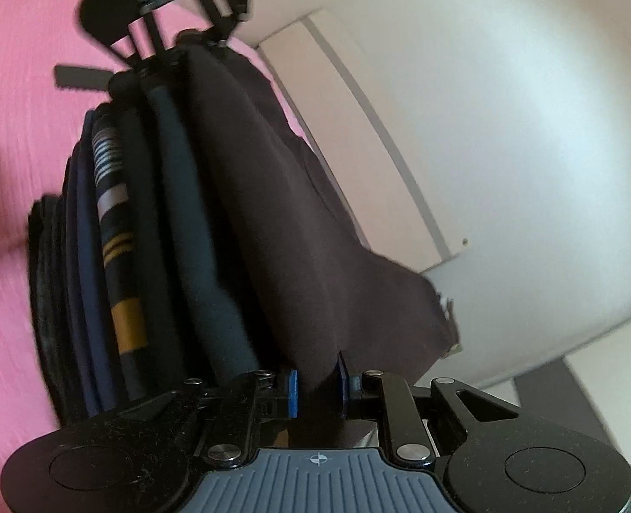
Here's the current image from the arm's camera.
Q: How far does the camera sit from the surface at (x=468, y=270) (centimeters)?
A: It's 123.3 centimeters away.
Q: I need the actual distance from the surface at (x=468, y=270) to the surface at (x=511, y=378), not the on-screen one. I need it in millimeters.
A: Roughly 559 millimeters in a straight line.
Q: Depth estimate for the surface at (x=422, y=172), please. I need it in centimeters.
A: That's 127.8 centimeters.
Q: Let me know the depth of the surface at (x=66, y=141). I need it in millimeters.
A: The surface at (x=66, y=141) sits about 391 millimeters away.
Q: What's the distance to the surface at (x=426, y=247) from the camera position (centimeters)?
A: Somewhere near 129.6 centimeters.
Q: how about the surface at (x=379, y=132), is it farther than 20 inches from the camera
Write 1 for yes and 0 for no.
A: 1
